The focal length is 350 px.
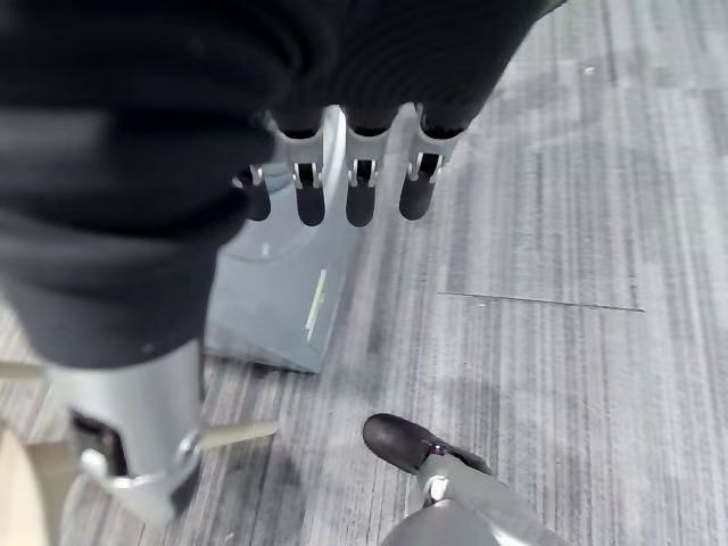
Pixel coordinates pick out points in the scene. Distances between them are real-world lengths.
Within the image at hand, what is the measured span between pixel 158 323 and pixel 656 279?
683 millimetres

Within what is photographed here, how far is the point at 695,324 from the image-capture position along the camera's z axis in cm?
51.2

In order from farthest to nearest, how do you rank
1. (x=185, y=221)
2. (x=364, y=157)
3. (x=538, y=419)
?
(x=538, y=419), (x=364, y=157), (x=185, y=221)

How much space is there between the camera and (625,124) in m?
0.625

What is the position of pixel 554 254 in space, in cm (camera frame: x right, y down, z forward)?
(32.4, -6.4, 58.4)

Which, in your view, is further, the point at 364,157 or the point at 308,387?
the point at 308,387

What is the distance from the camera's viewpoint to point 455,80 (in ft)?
0.231

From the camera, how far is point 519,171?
0.641 m

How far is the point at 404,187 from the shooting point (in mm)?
161

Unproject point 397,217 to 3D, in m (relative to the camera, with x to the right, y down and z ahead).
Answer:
(0.078, -0.141, 0.664)

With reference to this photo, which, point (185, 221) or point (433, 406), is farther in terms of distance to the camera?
point (433, 406)

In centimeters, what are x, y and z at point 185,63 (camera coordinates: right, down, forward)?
(-2.2, -3.0, 4.7)

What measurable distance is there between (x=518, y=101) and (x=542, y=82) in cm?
6.1

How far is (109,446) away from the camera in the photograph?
86 millimetres

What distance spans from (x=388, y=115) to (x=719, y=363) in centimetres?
64.0

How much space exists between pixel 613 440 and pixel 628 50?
27.76 inches

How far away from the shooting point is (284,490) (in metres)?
0.552

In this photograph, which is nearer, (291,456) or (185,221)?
(185,221)

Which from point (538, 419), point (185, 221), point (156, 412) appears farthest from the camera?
point (538, 419)

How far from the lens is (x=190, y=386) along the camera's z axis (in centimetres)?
8.8

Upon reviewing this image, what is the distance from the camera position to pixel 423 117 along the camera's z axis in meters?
0.104

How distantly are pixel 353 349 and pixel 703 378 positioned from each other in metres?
0.499

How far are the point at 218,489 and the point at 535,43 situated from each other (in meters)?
1.021
